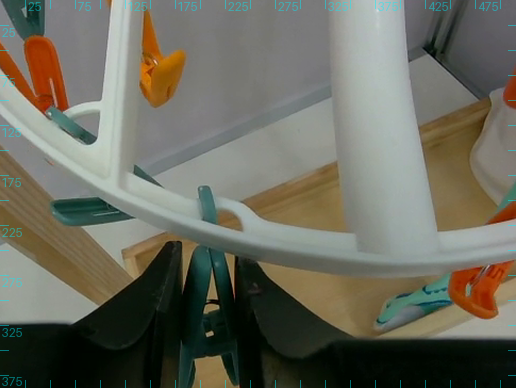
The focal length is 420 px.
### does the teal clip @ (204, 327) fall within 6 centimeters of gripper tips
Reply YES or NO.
YES

